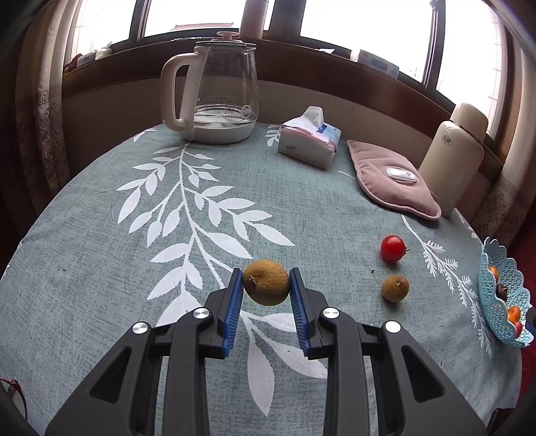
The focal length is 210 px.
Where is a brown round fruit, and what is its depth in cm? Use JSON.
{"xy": [266, 282], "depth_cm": 10.9}
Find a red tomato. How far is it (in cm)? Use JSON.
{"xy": [393, 248], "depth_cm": 18.7}
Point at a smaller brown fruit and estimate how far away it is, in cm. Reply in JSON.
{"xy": [395, 288], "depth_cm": 14.9}
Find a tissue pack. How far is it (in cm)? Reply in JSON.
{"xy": [308, 141], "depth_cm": 30.9}
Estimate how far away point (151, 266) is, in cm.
14.8
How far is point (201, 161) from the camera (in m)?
0.28
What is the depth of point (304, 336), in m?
0.07
